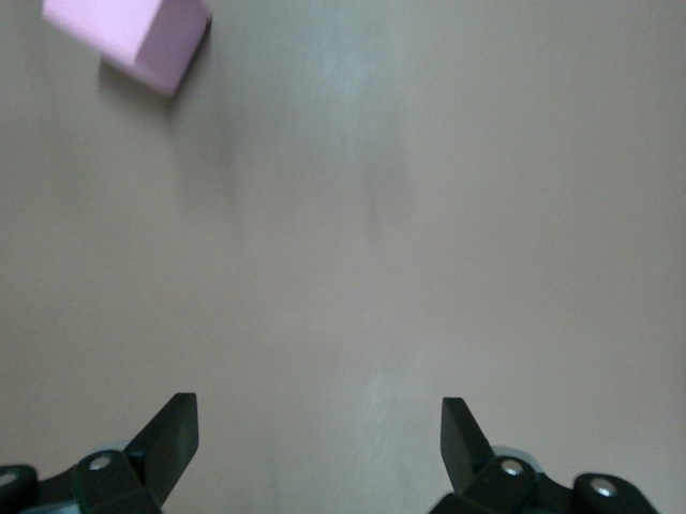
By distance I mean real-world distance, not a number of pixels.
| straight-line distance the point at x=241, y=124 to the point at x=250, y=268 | 10 centimeters |
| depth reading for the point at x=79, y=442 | 32 centimeters |
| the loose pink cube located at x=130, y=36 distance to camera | 24 centimeters |
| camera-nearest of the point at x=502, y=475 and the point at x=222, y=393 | the point at x=502, y=475 |
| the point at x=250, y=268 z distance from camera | 31 centimeters |
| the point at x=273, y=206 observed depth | 31 centimeters |
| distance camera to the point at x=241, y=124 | 30 centimeters |
